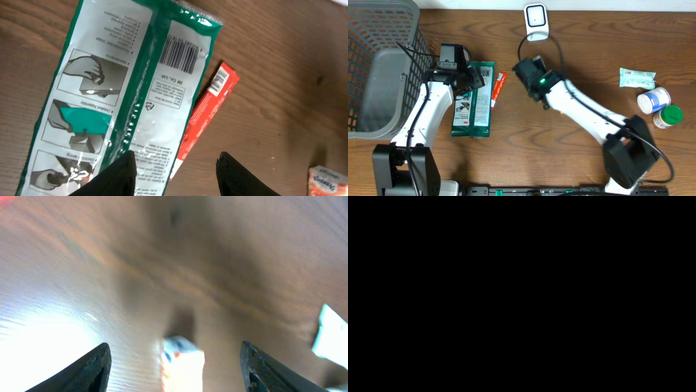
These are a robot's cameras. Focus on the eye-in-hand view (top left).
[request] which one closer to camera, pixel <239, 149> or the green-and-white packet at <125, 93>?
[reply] the green-and-white packet at <125, 93>
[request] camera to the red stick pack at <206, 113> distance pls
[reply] 8.2 inches
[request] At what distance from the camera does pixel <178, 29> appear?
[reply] 7.1 inches
